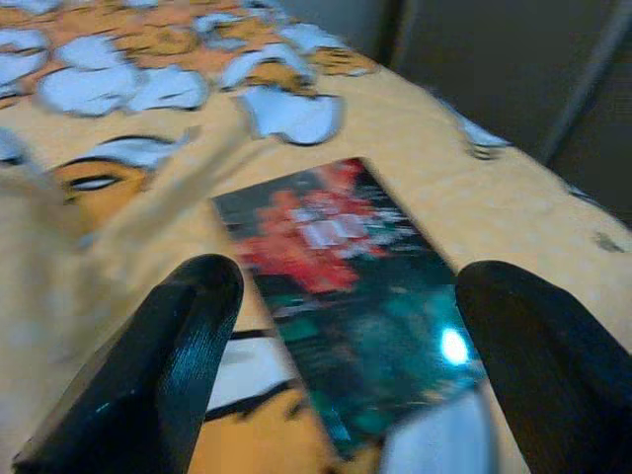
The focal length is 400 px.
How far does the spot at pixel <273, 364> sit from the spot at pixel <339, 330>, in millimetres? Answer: 45
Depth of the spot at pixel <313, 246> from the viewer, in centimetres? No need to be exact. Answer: 28
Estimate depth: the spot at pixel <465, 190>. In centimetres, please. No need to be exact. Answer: 37
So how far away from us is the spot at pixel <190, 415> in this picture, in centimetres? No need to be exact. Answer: 7
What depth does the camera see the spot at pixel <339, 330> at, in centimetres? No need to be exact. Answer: 24
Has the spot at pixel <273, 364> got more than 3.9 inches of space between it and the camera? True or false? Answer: True.
